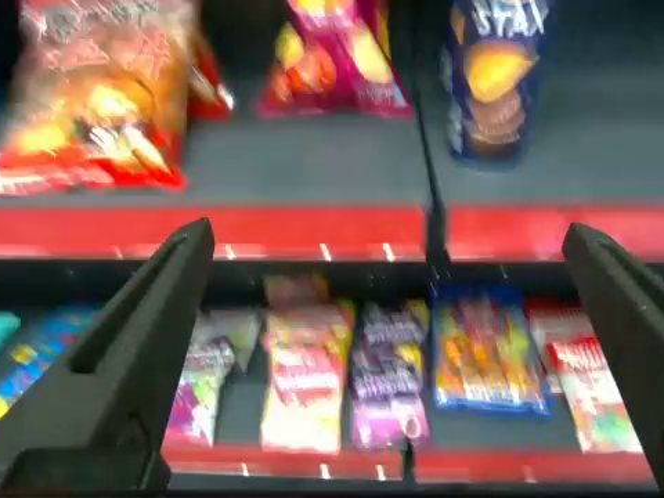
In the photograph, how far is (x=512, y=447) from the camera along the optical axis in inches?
24.07

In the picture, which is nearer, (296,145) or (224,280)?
(296,145)

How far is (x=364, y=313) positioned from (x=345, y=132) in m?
0.394

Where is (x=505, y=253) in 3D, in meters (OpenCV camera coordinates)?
(0.138, 0.004, 0.353)

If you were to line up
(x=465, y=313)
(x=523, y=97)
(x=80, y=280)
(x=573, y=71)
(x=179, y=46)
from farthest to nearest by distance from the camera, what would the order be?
(x=80, y=280) → (x=465, y=313) → (x=573, y=71) → (x=179, y=46) → (x=523, y=97)

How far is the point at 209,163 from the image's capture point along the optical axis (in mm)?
425

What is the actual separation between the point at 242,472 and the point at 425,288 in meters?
0.410

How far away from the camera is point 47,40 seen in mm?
457

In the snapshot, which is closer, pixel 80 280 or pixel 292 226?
pixel 292 226

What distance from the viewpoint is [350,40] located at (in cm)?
46.2

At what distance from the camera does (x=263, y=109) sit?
516 mm

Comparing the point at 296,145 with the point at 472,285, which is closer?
the point at 296,145

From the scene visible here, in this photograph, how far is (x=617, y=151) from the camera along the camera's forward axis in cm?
40.8

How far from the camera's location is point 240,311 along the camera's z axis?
80.4 centimetres

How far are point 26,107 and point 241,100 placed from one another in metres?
0.211

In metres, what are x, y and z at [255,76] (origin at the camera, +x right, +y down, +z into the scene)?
(-0.097, -0.222, 0.594)

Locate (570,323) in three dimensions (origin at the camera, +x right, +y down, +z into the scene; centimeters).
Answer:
(39.2, 12.1, 72.1)

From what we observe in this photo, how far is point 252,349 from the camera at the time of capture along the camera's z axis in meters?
0.746

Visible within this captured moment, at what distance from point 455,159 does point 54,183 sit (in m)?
0.354

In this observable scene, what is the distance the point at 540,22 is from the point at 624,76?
0.334 metres

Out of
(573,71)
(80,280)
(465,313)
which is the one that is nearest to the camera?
(573,71)

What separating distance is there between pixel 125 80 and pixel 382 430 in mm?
518

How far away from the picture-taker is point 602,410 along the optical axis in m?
0.622
